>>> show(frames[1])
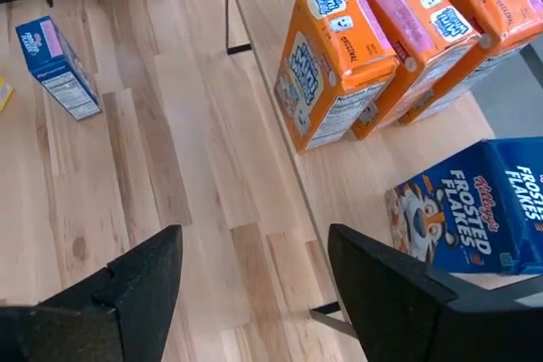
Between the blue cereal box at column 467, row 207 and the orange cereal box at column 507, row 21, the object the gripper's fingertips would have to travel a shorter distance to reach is the blue cereal box.
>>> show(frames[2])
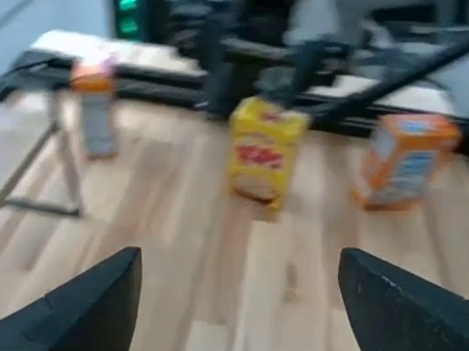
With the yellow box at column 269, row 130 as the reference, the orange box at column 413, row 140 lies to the right in the picture.
